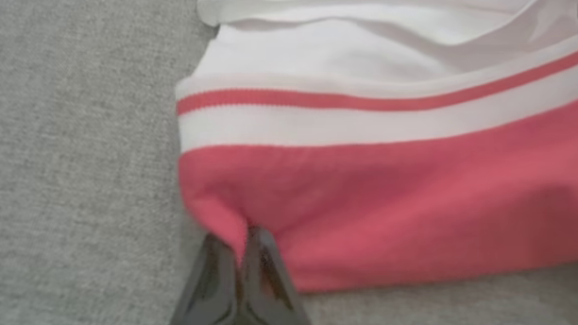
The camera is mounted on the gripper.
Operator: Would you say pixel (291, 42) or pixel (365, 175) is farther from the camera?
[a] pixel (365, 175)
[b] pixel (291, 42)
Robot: [b] pixel (291, 42)
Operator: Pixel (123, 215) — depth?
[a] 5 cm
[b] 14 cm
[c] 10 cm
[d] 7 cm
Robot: [c] 10 cm
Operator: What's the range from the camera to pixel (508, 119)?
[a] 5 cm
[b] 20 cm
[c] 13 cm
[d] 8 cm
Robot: [c] 13 cm
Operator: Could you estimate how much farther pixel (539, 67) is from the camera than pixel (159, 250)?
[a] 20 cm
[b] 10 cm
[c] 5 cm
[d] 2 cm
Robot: [c] 5 cm
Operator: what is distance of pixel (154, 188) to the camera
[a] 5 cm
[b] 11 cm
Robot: [b] 11 cm
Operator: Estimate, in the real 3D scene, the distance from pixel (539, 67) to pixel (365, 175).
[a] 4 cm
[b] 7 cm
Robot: [b] 7 cm
